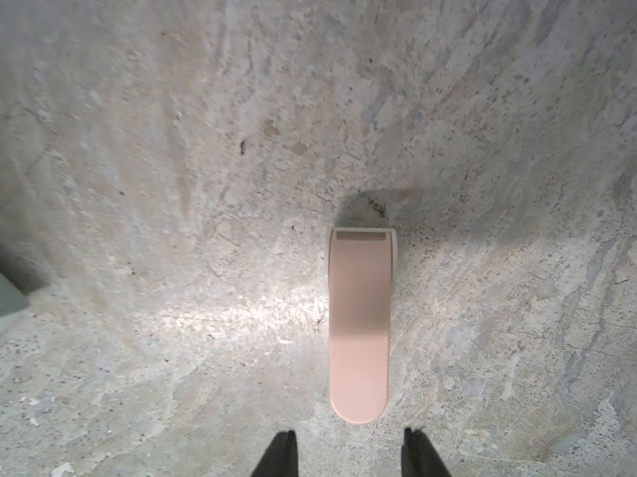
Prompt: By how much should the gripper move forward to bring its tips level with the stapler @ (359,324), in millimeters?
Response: 37

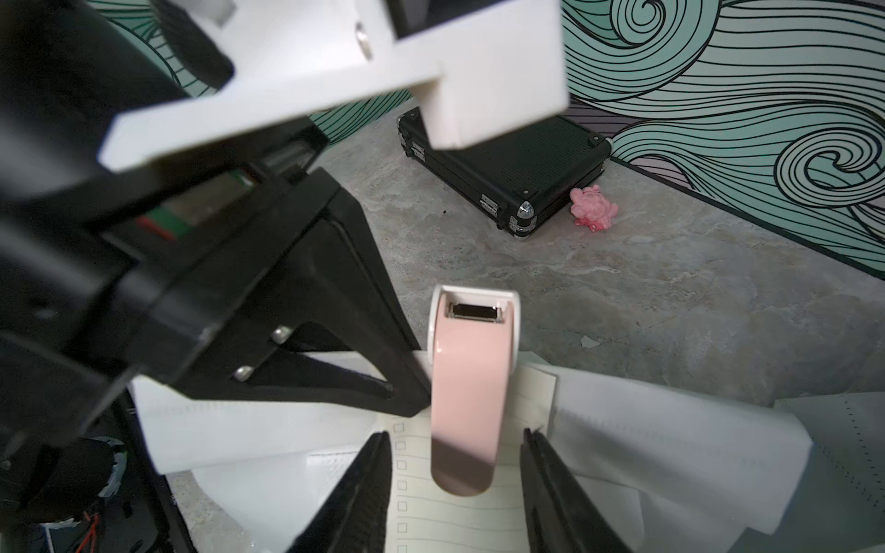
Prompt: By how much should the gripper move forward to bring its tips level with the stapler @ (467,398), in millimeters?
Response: 14

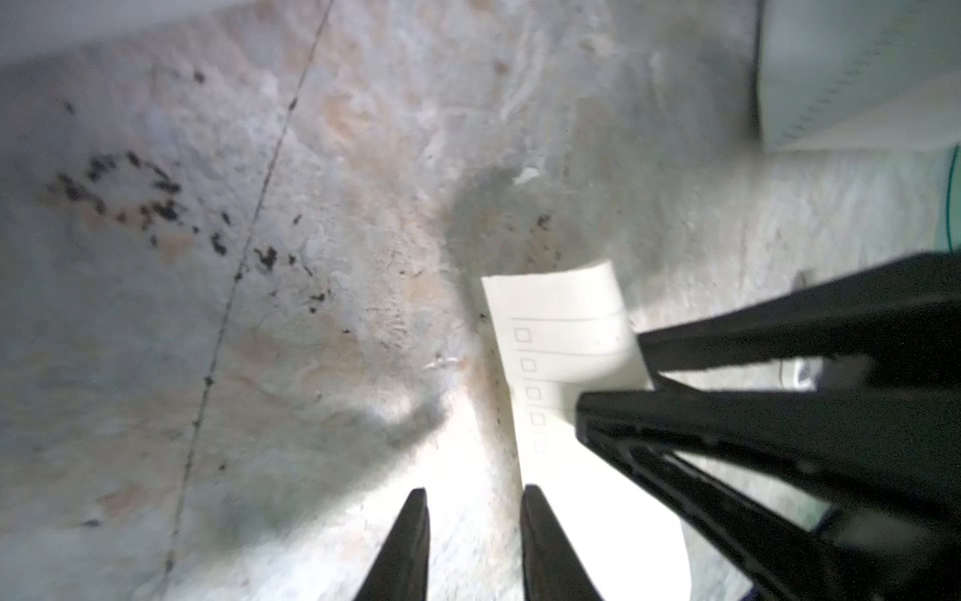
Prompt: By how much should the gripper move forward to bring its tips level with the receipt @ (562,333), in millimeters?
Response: 23

